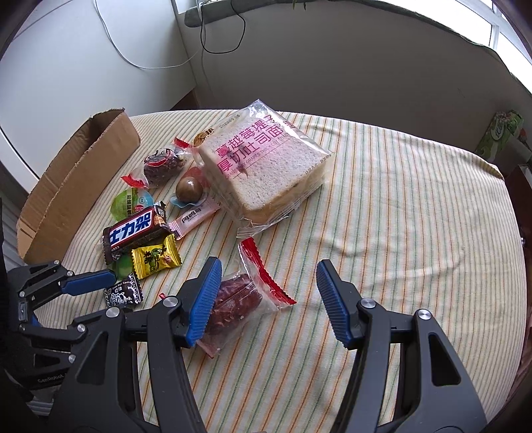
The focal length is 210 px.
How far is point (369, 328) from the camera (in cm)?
6.0
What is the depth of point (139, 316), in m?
0.065
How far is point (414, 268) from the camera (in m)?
0.129
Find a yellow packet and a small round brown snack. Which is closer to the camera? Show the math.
Yellow packet: pixel (150, 259), depth ≈ 15.2 cm
Small round brown snack: pixel (189, 190), depth ≈ 17.9 cm
Comparison: 15.2 < 17.9
Answer: yellow packet
